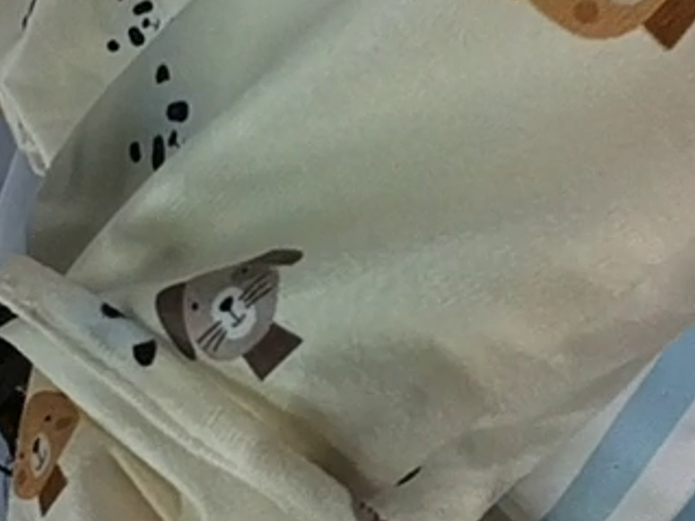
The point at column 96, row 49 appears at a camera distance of 28 cm.
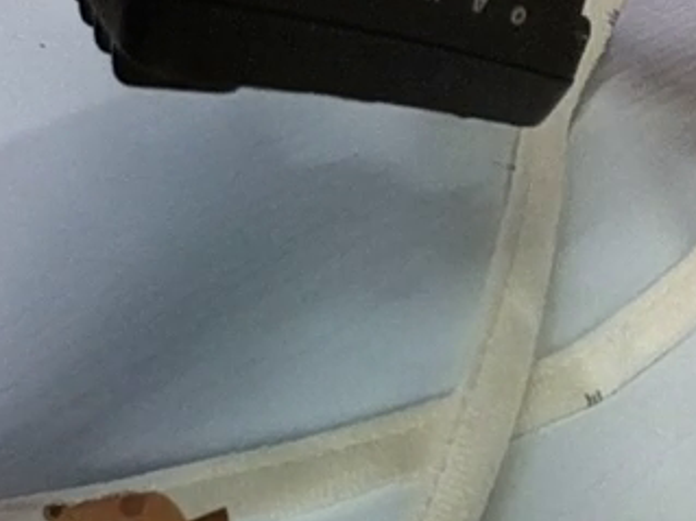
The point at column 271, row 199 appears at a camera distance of 16 cm.
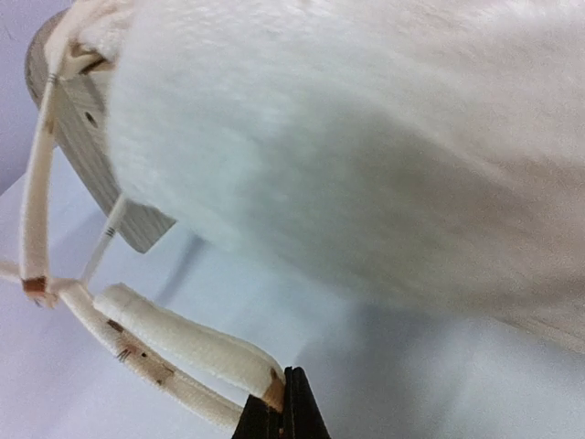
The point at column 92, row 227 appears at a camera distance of 22 cm.
